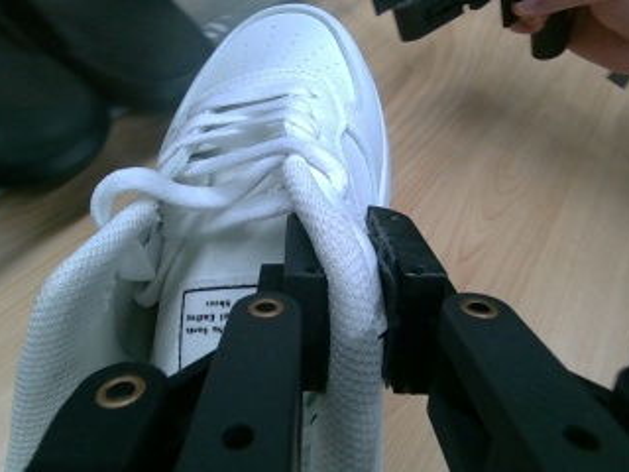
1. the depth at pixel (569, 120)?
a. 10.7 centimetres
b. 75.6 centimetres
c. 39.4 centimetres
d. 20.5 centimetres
c. 39.4 centimetres
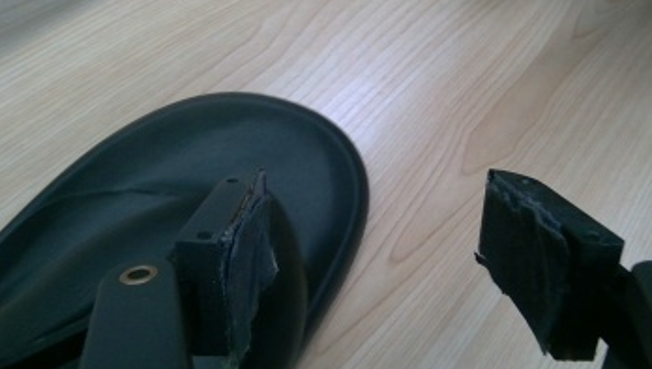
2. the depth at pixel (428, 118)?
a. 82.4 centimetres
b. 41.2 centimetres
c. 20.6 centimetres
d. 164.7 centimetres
c. 20.6 centimetres
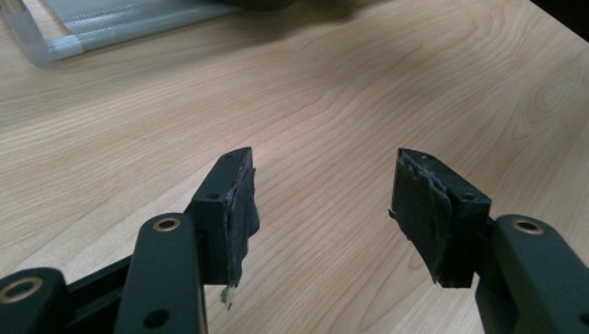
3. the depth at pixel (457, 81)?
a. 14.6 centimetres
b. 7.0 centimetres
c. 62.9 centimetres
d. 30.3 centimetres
d. 30.3 centimetres
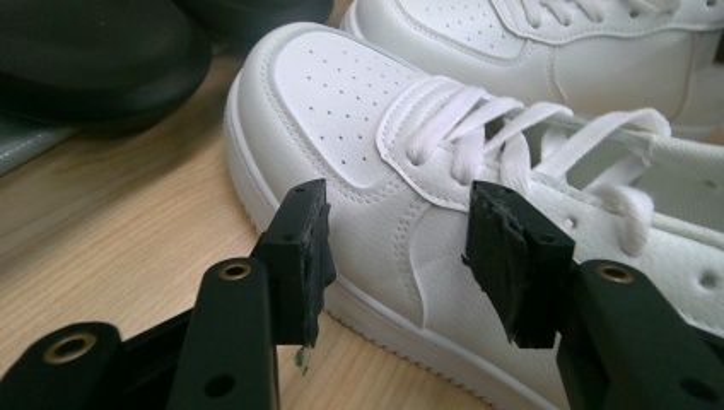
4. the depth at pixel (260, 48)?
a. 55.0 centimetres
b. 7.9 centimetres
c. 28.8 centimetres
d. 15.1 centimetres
d. 15.1 centimetres
